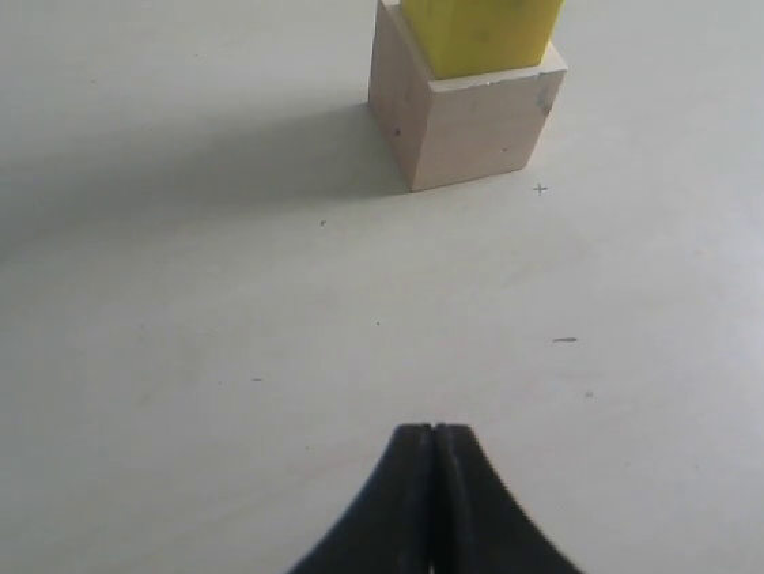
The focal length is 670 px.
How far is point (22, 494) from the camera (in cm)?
28.4
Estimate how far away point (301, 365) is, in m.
0.33
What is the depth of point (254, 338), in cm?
33.6
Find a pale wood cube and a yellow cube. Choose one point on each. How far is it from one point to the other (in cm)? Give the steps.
Pale wood cube: at (464, 128), depth ≈ 36.6 cm
Yellow cube: at (466, 37), depth ≈ 32.3 cm
Offset across the image ≈ 3.3 cm
Depth offset = 36.6 - 32.3 = 4.3 cm
Straight-line distance = sqrt(offset across the image^2 + depth offset^2) = sqrt(3.3^2 + 4.3^2) = 5.4 cm
